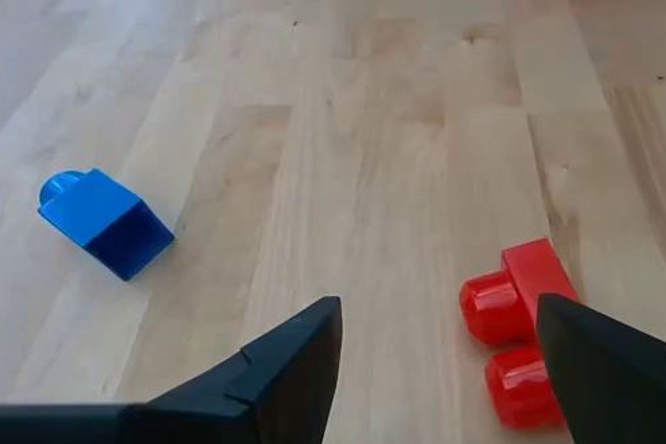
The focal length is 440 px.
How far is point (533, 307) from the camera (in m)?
0.154
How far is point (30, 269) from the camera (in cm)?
21.6
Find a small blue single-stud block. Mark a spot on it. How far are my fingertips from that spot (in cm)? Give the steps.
Where the fingertips would meet: pixel (438, 323), depth: about 11.0 cm
Small blue single-stud block: pixel (90, 207), depth: about 19.4 cm
Forward = object depth - fingertip depth = 19.4 - 11.0 = 8.4 cm
Right of the fingertips: about -14.8 cm
Down from the fingertips: about -3.7 cm
Total distance = sqrt(forward^2 + right^2 + down^2) = sqrt(8.4^2 + (-14.8)^2 + (-3.7)^2) = 17.4 cm
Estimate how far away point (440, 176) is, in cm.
23.1
